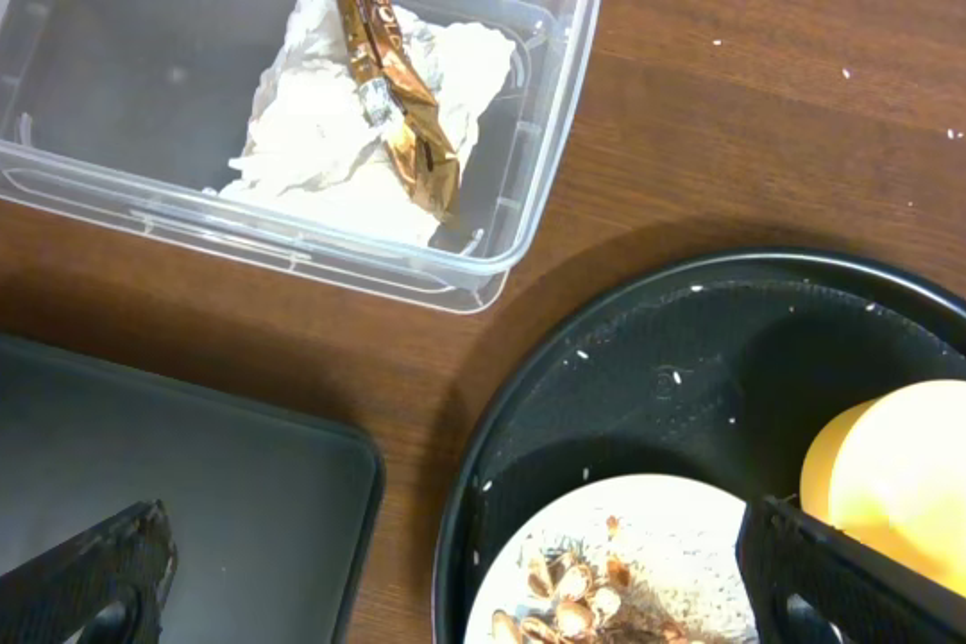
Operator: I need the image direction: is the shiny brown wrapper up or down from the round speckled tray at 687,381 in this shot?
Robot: up
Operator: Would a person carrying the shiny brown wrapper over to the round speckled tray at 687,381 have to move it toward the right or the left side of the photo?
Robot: right
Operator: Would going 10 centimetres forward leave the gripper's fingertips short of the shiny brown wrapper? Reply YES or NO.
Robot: YES
